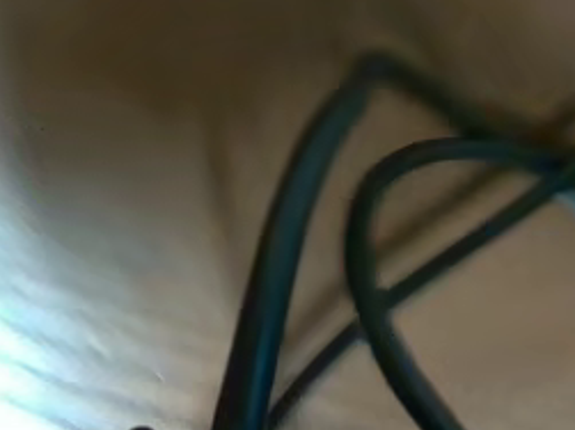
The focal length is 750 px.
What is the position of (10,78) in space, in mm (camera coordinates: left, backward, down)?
(50, -129, -25)

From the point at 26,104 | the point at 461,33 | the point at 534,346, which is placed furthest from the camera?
the point at 534,346

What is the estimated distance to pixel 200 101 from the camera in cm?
14.0

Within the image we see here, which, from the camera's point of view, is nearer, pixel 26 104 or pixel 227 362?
pixel 26 104

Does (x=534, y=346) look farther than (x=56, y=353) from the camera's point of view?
Yes

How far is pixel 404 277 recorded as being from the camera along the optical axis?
0.534 ft

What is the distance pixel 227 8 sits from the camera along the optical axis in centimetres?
13.7

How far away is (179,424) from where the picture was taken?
15.7 cm

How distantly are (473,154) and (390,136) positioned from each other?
19 millimetres

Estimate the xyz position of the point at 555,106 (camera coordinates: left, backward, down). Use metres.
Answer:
(-0.055, -0.162, -0.023)

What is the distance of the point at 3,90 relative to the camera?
129 mm

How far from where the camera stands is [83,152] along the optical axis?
0.136 m

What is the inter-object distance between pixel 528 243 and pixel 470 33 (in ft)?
0.159

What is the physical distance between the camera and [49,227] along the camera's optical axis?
0.453 feet

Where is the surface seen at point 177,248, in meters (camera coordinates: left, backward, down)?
(0.022, -0.147, 0.007)

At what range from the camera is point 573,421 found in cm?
18.6

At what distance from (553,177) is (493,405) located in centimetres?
5.4

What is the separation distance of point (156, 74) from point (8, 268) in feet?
0.154

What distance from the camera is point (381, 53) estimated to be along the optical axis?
148 mm

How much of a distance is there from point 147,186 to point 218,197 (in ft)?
0.047

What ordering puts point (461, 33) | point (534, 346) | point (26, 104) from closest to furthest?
point (26, 104) < point (461, 33) < point (534, 346)
